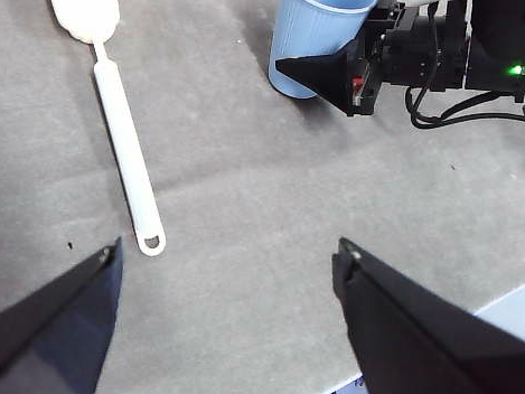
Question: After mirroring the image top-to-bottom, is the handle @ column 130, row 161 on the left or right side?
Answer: Left.

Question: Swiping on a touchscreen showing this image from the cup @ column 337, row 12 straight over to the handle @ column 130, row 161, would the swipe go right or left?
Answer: Left.

